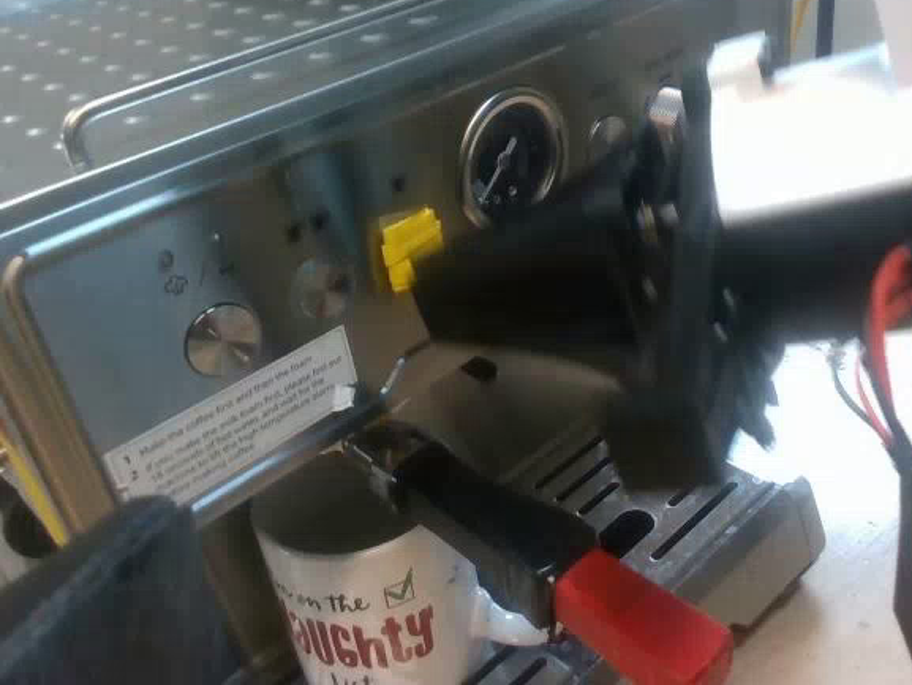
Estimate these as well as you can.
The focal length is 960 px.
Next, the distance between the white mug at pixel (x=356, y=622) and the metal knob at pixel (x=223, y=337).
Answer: 163 mm
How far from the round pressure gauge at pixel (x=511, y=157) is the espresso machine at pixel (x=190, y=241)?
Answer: 106 mm
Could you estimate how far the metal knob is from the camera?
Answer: 237 mm
